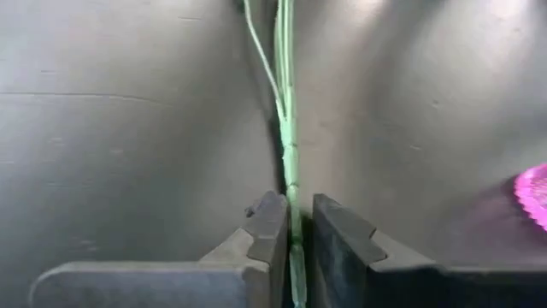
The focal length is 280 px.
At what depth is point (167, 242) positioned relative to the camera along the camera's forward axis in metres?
0.090

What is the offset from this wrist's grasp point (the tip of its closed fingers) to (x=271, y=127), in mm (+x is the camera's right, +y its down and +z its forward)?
(-12, -31, 10)

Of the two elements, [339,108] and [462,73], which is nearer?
[339,108]

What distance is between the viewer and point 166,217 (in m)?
0.093

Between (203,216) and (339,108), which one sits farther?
(339,108)

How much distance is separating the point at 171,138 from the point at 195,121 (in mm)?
12

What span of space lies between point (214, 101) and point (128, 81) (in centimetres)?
3.6

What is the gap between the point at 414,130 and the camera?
0.465 feet

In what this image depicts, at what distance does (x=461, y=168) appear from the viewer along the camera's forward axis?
0.451 feet

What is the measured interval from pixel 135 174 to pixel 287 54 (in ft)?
0.271

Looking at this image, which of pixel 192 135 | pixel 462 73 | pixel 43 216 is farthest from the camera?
pixel 462 73

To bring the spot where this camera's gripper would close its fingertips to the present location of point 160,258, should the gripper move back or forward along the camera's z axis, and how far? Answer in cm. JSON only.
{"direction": "back", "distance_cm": 2.3}

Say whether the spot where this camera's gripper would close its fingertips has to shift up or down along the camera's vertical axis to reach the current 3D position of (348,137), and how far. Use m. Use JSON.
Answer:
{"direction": "up", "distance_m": 0.028}

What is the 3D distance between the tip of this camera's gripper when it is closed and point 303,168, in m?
0.014

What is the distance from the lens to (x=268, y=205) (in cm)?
9.1

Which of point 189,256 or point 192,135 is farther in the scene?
point 192,135

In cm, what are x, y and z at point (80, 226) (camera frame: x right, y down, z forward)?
(-6.1, 2.2, 8.6)

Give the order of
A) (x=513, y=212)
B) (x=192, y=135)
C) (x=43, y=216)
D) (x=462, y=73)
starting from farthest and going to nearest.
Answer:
1. (x=462, y=73)
2. (x=513, y=212)
3. (x=192, y=135)
4. (x=43, y=216)

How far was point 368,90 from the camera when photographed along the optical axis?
0.146m

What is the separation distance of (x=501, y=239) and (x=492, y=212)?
1.3 centimetres

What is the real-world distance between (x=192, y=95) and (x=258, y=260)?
0.084 meters

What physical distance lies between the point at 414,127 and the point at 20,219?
0.165m

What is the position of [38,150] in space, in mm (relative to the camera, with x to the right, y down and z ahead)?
(-81, -2, 94)

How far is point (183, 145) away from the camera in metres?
0.107

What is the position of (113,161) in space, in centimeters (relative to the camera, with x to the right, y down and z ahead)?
(-5.8, 0.2, 9.8)

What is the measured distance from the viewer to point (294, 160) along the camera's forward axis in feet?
0.353

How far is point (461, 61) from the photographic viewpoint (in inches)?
7.02
